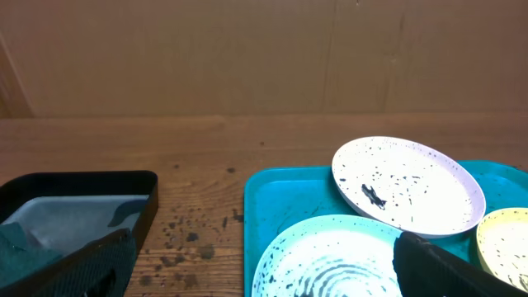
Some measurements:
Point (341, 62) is 112 mm above the tabletop.
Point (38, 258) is 28 mm above the tabletop.
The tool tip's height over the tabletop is 166 mm.
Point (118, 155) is 0 mm above the tabletop.
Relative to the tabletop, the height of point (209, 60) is 119 mm.
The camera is 244 mm above the tabletop.
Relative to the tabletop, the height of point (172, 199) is 0 mm.
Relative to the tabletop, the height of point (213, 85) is 66 mm.
